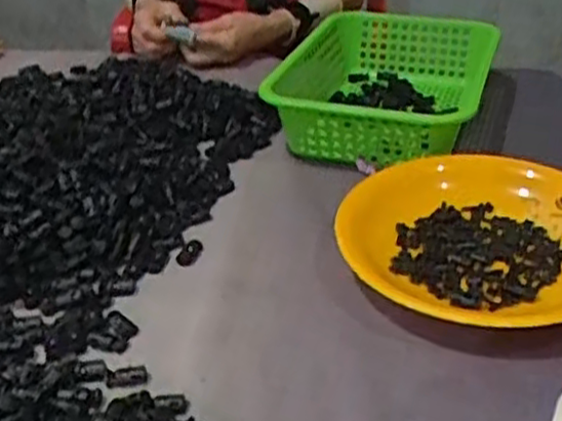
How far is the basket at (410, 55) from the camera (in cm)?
83.1
